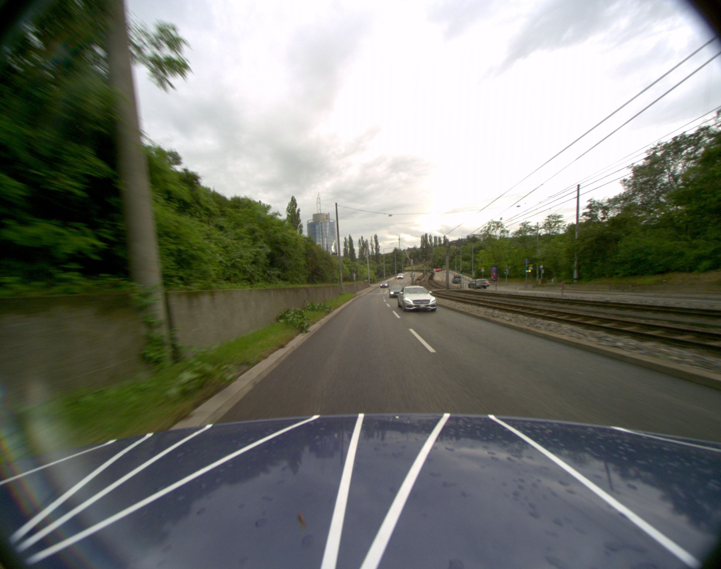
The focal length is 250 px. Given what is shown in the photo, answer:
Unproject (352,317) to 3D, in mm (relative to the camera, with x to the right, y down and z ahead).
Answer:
(-500, 1575, 13392)

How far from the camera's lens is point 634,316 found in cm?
979

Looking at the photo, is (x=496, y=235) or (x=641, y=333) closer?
(x=641, y=333)

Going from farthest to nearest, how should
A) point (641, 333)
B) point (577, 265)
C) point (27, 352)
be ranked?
point (577, 265), point (641, 333), point (27, 352)

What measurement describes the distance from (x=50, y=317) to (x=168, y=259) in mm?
3271

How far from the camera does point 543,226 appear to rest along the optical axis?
185 feet

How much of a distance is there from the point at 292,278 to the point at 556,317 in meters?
13.8

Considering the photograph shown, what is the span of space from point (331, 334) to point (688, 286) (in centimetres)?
2630

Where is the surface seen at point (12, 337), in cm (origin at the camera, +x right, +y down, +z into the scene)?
(-336, 49, 243)

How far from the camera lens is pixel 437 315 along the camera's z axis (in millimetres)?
13167

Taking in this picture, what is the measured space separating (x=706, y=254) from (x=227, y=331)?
3104cm

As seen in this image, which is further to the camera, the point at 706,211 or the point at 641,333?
the point at 706,211

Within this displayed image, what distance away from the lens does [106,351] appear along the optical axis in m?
3.27

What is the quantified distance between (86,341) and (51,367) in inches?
16.1

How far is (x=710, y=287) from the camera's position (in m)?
16.9

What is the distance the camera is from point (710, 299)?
50.2 ft

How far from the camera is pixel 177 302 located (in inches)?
181

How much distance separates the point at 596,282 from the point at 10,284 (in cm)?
3819

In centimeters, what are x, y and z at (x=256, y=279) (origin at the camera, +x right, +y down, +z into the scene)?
(-420, -32, 1004)

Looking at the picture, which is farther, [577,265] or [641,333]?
[577,265]

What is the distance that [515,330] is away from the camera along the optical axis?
8.24 meters

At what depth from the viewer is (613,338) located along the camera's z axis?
683 cm

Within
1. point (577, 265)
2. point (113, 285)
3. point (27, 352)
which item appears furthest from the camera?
point (577, 265)
